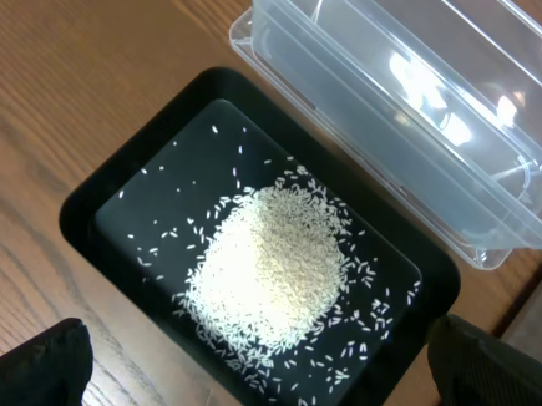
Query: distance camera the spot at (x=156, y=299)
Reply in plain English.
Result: About 32.0 cm.
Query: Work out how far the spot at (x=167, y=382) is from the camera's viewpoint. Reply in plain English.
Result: 31.1 cm from the camera.
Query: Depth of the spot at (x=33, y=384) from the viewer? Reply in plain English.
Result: The spot at (x=33, y=384) sits about 7.6 cm away.
